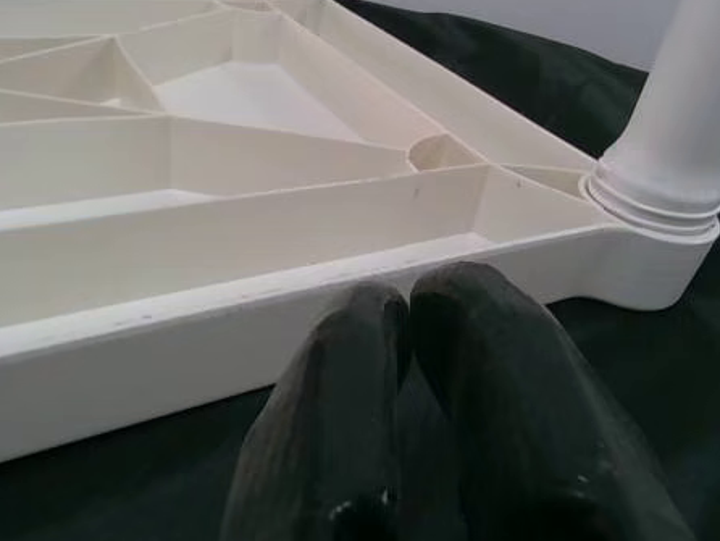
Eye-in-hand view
**Question:** how about the spot at pixel [268, 270], is it farther than 40 cm from the camera
Options: Yes | No
**Answer:** No

**Question:** Find which of the spot at pixel [309, 341] and the spot at pixel [412, 170] lies farther from the camera.
Options: the spot at pixel [309, 341] | the spot at pixel [412, 170]
**Answer:** the spot at pixel [412, 170]

**Question:** Distance between the spot at pixel [412, 170] and the spot at pixel [217, 37] please
Options: 41.7 cm | 20.4 cm
**Answer:** 20.4 cm

**Question:** Pick the nearer of the spot at pixel [168, 54] and the spot at pixel [628, 217].
Options: the spot at pixel [628, 217] | the spot at pixel [168, 54]
**Answer:** the spot at pixel [628, 217]

**Question:** Which of the spot at pixel [234, 312] and the spot at pixel [217, 37] is at the front, depth-wise?
Options: the spot at pixel [217, 37] | the spot at pixel [234, 312]
**Answer:** the spot at pixel [234, 312]

**Question:** Compute the norm of the vector from the spot at pixel [168, 54] to the spot at pixel [234, 312].
Options: 49.2 cm | 24.7 cm
**Answer:** 24.7 cm

